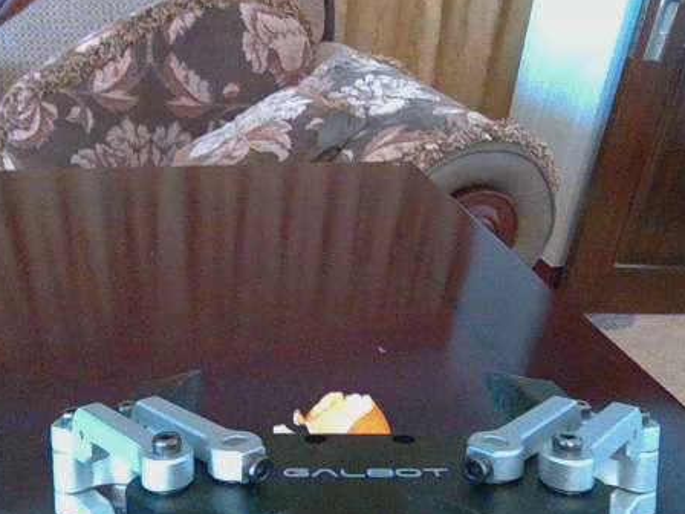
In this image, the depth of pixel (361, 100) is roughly 46in.
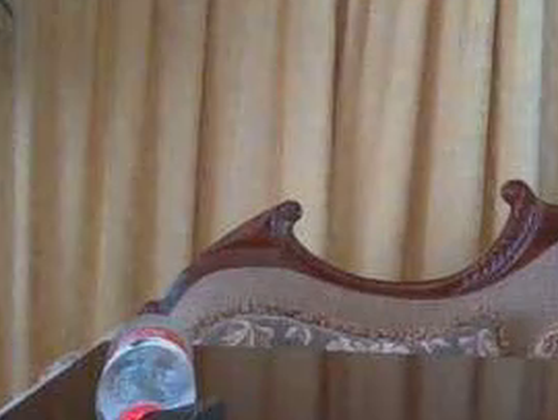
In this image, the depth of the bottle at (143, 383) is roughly 21in.
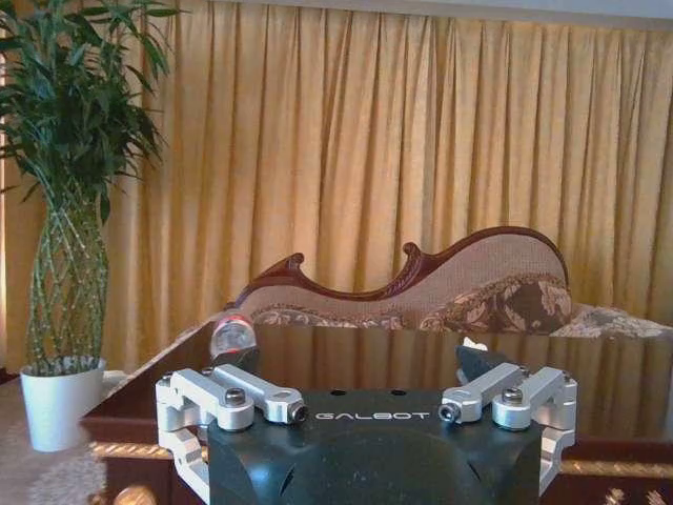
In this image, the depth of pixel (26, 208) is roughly 96in.
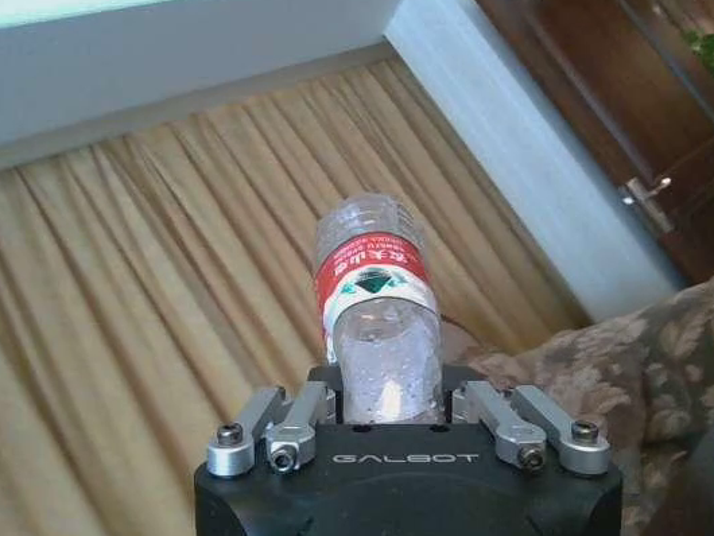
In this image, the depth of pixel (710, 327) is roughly 45in.
